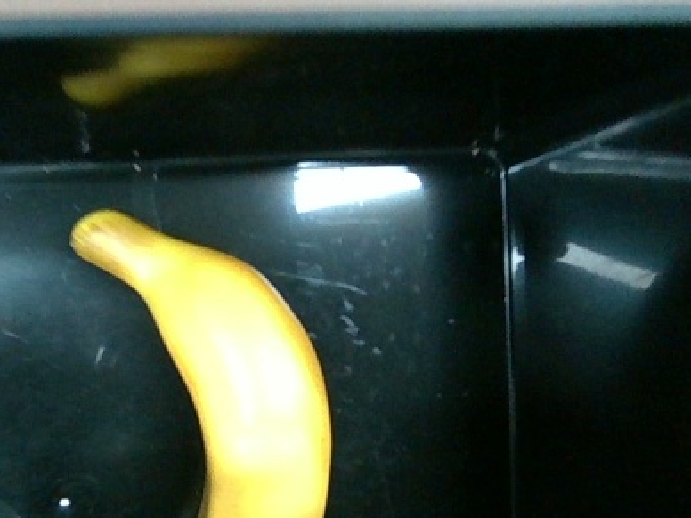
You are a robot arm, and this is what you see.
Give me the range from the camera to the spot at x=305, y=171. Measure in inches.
Its depth is about 8.8 inches.
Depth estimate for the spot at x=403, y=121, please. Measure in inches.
It's about 8.0 inches away.
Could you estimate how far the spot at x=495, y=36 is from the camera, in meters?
I'd estimate 0.140 meters.
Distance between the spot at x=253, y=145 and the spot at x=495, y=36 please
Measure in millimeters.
Straight line: 92 millimeters.
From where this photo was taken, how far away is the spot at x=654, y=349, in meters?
The depth is 0.180 meters.
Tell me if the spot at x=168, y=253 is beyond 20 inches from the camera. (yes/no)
no
